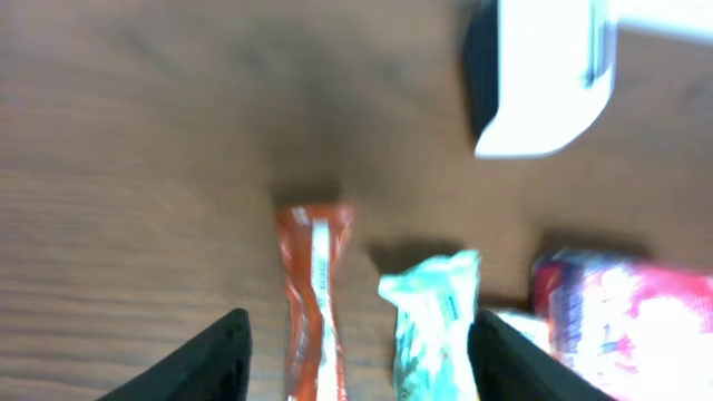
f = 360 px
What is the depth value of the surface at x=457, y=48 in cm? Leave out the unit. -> 32.0
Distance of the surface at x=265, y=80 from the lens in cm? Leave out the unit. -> 27.3
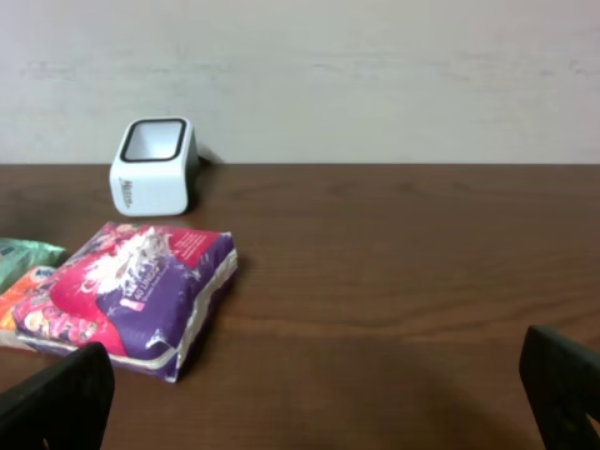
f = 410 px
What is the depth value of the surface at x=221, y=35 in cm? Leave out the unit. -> 51.9
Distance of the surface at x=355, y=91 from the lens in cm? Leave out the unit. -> 54.2
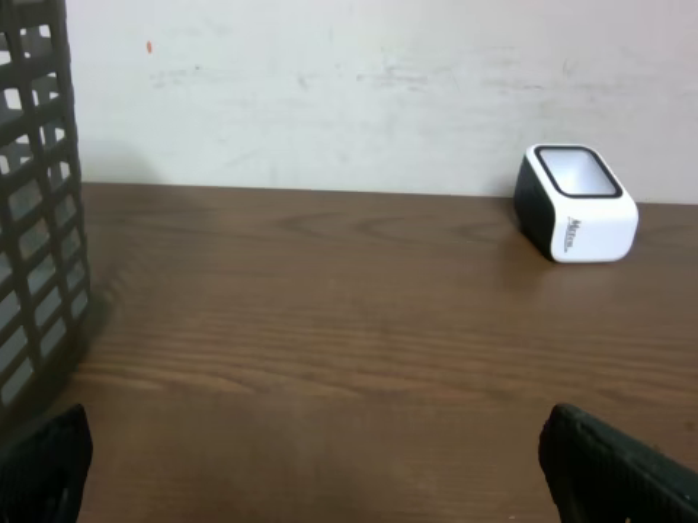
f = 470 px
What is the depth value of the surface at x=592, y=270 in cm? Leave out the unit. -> 48.9
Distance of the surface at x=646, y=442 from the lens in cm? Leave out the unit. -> 30.9
